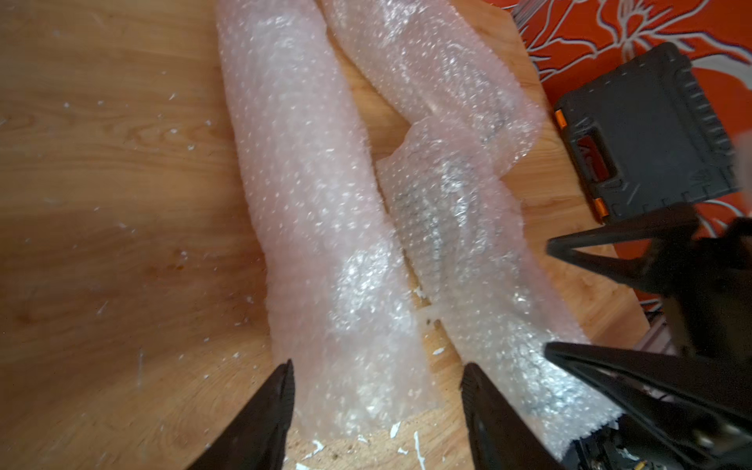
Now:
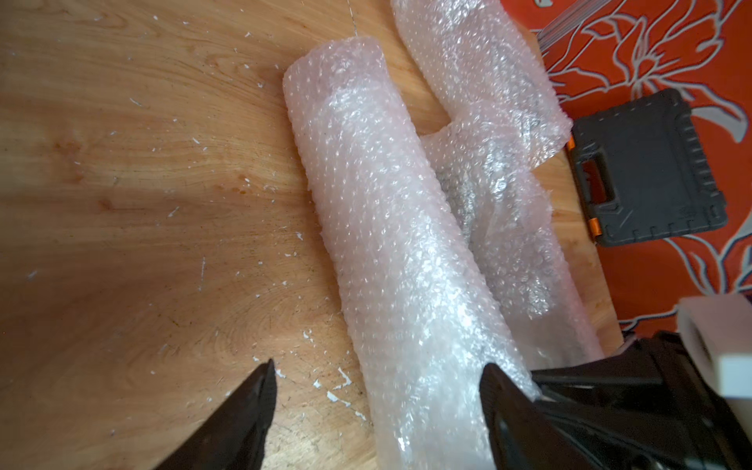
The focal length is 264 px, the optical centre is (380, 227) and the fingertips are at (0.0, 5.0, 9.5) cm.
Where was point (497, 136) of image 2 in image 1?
[450, 154]
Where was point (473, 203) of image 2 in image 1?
[438, 228]
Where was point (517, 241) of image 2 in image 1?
[487, 265]
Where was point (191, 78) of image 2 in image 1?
[111, 160]
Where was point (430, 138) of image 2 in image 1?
[385, 162]
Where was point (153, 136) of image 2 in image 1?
[73, 232]
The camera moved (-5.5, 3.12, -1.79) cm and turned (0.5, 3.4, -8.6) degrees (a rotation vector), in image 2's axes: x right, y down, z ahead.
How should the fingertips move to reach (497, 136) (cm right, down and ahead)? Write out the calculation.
Same point in image 1: (450, 154)
Lens distortion: small
Corrected for the turn = (450, 154) rotated by (-0.5, -3.4, 8.6) degrees = (443, 167)
Shift in x = 443 − 497 = -54 px
Pixels from centre = 443 − 380 = 63 px
Depth = (focal length × move right − pixels from centre × move ahead) ÷ shift = (264 × (-5.5) − 63 × (-1.79)) ÷ (-54) = (-1452 − (-112.77)) ÷ (-54) = -1339.23 ÷ (-54) = 24.8 cm
Right of the camera ≈ 11.0 cm
Down from the camera ≈ -8.0 cm
From the fingertips = (right, down, depth) − fingertips = (11.0, -8.0, 24.8) − (0.0, 5.0, 9.5) = (11.0, -13.0, 15.3) cm
Between the fingers? no
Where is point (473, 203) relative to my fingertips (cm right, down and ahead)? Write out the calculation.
Same point in image 1: (438, 228)
Lens distortion: small
Corrected for the turn = (438, 228) rotated by (-0.5, -3.4, 8.6) degrees = (421, 238)
Shift in x = 421 − 473 = -52 px
Pixels from centre = 421 − 380 = 41 px
Depth = (focal length × move right − pixels from centre × move ahead) ÷ shift = (264 × (-5.5) − 41 × (-1.79)) ÷ (-52) = (-1452 − (-73.39)) ÷ (-52) = -1378.61 ÷ (-52) = 26.5 cm
Right of the camera = (x − centre x) × depth ÷ focal length = (473 − 380) × 26.5 ÷ 264 = 9.3 cm
Down from the camera = (y − centre y) × depth ÷ focal length = (203 − 227) × 26.5 ÷ 264 = -2.4 cm
From the fingertips = (right, down, depth) − fingertips = (9.3, -2.4, 26.5) − (0.0, 5.0, 9.5) = (9.3, -7.4, 17.0) cm
Between the fingers? no
